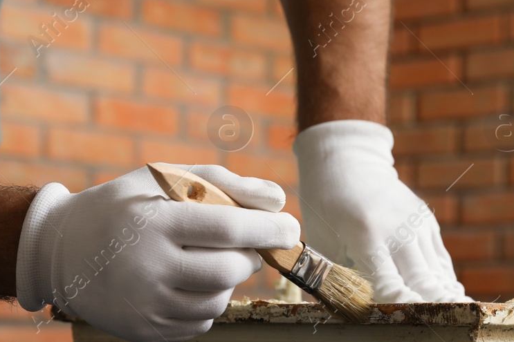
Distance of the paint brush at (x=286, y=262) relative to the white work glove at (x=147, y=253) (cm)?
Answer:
Roughly 8.4 centimeters
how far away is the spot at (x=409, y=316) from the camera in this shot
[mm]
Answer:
Roughly 753 millimeters
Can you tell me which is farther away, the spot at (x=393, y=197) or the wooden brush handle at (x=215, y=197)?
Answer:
The spot at (x=393, y=197)
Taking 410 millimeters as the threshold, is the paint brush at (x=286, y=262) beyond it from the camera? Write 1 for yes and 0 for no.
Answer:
1
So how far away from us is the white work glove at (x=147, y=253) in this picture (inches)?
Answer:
Roughly 28.4 inches
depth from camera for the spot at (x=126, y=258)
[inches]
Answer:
Roughly 28.5 inches
